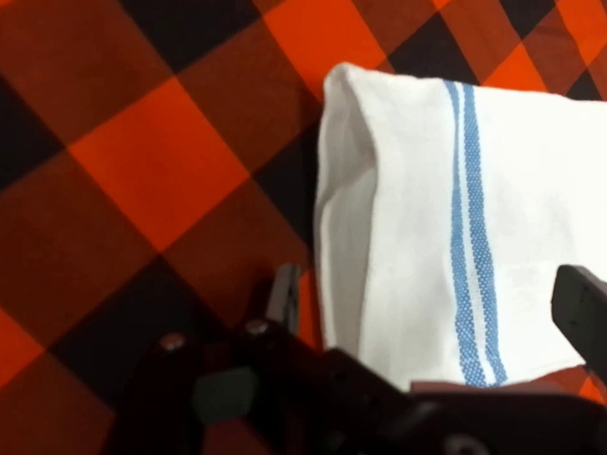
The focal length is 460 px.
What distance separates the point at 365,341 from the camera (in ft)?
0.494

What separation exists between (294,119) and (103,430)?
0.115 metres

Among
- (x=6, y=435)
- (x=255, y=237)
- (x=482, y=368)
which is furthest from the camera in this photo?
(x=482, y=368)

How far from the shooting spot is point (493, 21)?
21.4cm

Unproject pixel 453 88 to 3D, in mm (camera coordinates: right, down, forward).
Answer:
(63, -58, 190)

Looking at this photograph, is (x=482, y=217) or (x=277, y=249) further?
(x=482, y=217)

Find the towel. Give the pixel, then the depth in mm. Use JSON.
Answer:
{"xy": [533, 183], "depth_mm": 214}

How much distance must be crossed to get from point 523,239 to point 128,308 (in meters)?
0.168

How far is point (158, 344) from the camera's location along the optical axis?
0.353 feet

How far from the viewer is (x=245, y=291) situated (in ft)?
0.512

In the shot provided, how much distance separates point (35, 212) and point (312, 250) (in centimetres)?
8.5

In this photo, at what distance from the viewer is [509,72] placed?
218 millimetres

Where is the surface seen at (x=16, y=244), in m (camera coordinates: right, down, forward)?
(-0.076, 0.005, 0.130)

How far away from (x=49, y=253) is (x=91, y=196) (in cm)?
1.9

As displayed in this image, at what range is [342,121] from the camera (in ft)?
0.509

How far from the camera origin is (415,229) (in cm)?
17.5

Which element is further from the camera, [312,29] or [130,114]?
[312,29]

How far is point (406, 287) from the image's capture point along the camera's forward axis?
172 mm
